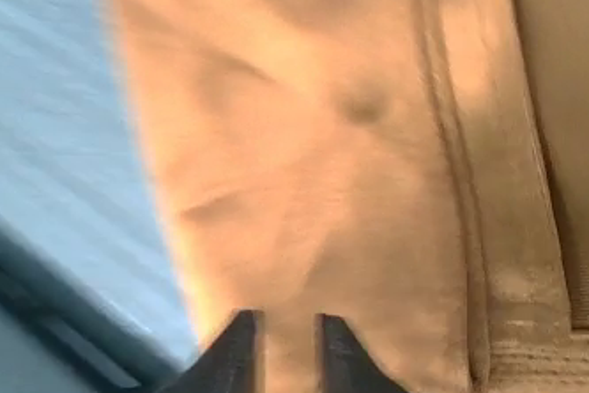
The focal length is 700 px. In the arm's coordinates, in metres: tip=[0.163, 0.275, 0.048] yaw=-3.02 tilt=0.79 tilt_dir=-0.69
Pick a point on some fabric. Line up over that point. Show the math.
Fabric: at (499, 98)
Where the gripper would land: (336, 301)
Offset right in the image: about 0.033 m
Offset up in the image: about 0.050 m
Image right, in the arm's axes = (cos(yaw), sin(yaw)) = (cos(-3.02), sin(-3.02)) = (-0.993, -0.121)
Image up, in the arm's axes = (-sin(yaw), cos(yaw)) = (0.121, -0.993)
Move = offset right * image right + offset up * image up = 0.033 * (-0.993, -0.121) + 0.050 * (0.121, -0.993) = (-0.027, -0.054) m
New position = tip + move = (0.163, 0.275) + (-0.027, -0.054) = (0.136, 0.221) m
Distance to move = sqrt((-0.027)^2 + (-0.054)^2) = 0.060 m
Lined up already (within 0.02 m)? 0.060 >= 0.02, so no
